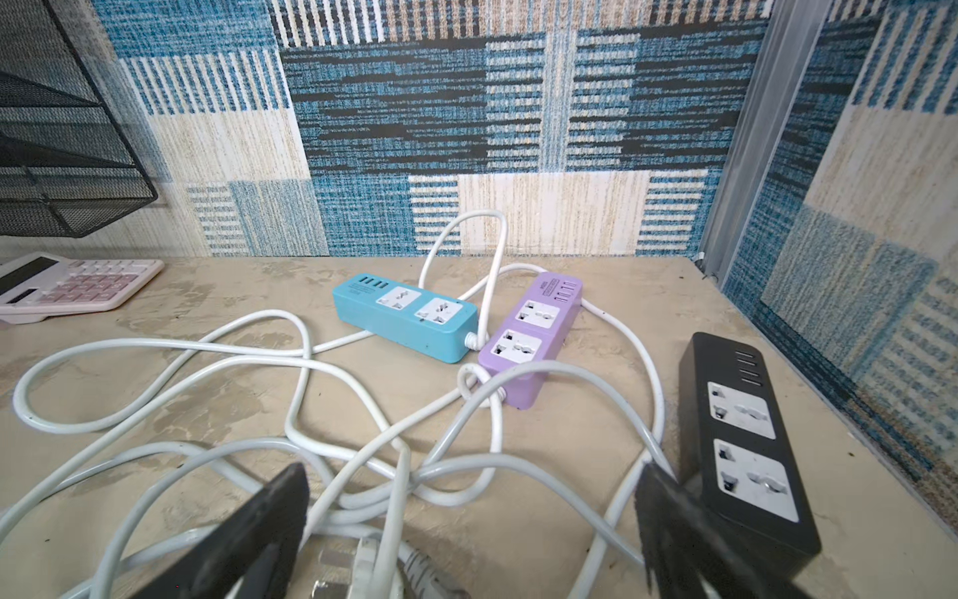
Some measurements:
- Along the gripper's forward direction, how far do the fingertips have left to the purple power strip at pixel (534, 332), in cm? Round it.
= 19
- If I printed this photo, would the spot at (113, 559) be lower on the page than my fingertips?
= yes
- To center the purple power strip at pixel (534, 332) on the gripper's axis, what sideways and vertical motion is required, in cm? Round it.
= 5 to the right; 7 down
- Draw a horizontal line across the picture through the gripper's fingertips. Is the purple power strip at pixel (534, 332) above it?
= yes
